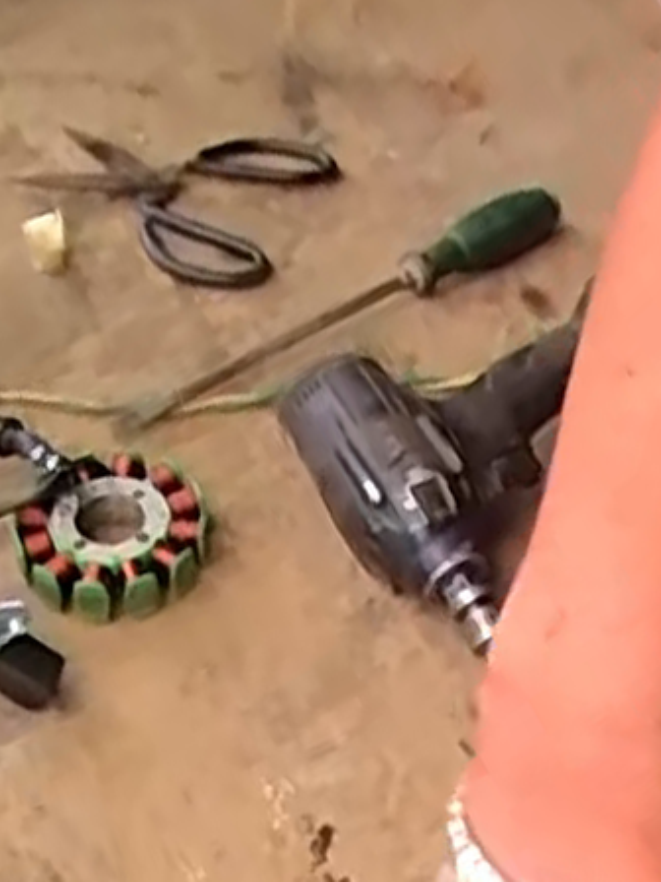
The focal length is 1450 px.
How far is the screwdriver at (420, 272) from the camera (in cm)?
81.4
